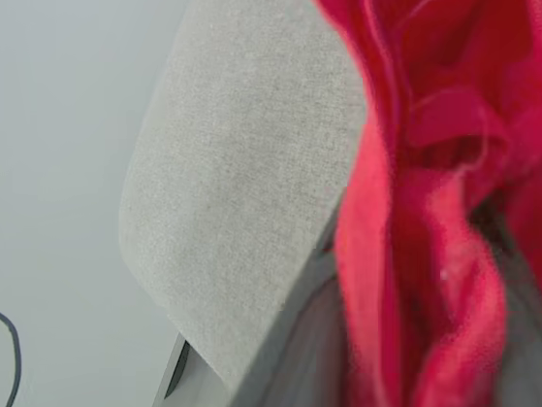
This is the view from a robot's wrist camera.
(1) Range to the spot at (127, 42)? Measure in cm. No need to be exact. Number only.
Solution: 87
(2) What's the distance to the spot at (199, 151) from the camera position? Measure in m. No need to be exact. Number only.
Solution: 0.37
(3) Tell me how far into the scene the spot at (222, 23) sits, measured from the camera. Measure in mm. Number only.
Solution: 406
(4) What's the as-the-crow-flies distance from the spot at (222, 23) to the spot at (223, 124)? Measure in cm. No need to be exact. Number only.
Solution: 11
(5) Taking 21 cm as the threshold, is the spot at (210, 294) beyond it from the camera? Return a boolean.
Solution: true
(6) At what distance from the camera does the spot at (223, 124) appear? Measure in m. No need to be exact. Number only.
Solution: 0.35
